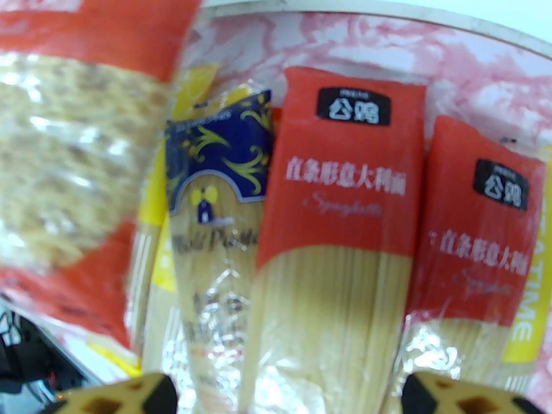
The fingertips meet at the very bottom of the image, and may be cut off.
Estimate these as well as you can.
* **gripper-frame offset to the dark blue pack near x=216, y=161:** left 0.05 m, up 0.04 m, forward 0.13 m
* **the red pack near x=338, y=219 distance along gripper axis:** 0.09 m
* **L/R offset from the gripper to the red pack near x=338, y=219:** right 0.02 m
